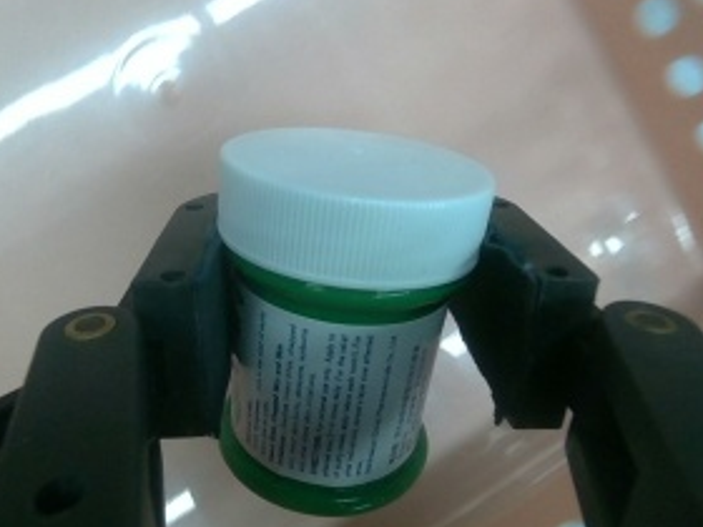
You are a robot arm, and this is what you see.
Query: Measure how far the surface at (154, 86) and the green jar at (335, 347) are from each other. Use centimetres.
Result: 8.1 centimetres
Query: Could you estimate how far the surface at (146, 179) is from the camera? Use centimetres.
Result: 12.6 centimetres
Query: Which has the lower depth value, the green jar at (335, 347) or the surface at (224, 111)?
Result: The green jar at (335, 347)
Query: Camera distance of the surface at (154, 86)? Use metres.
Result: 0.125 metres
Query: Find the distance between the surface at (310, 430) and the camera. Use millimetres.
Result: 91 millimetres
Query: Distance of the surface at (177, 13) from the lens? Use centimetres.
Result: 12.6 centimetres
